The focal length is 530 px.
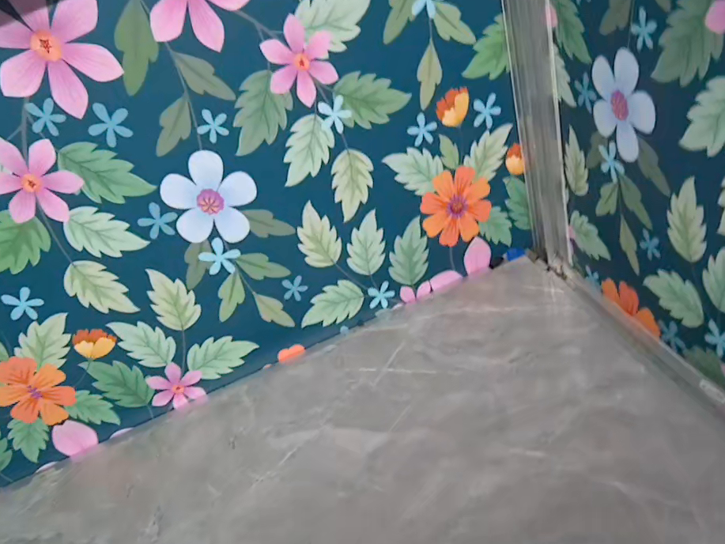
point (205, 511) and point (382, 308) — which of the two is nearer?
point (205, 511)

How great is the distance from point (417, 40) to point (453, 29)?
3.7 cm

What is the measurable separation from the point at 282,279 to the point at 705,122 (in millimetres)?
423

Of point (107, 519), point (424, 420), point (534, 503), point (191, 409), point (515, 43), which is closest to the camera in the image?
point (534, 503)

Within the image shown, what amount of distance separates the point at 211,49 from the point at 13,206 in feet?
0.733

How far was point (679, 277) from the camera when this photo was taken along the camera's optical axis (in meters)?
0.453

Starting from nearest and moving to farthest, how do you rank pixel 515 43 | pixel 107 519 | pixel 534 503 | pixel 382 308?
pixel 534 503 → pixel 107 519 → pixel 515 43 → pixel 382 308

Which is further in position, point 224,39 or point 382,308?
point 382,308

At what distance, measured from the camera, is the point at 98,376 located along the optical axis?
0.607 metres

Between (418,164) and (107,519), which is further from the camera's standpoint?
(418,164)

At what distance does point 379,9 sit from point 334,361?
0.328 metres

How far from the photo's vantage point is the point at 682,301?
1.511ft

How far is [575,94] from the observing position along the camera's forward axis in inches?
20.49

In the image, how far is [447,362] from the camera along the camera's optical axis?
1.704ft

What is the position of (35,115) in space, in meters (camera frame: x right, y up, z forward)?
(-0.274, 0.122, 0.506)

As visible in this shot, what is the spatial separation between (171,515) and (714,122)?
1.747ft

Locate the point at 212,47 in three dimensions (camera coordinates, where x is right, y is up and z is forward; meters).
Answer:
(-0.128, 0.183, 0.512)

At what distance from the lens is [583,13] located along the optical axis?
0.472 metres

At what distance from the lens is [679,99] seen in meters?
0.389

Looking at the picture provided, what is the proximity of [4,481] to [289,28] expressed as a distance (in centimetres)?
55.8

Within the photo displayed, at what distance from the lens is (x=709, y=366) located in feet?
1.478

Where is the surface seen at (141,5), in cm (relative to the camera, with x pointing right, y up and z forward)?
(-17.9, 20.4, 49.0)

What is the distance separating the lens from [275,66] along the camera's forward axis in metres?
0.527
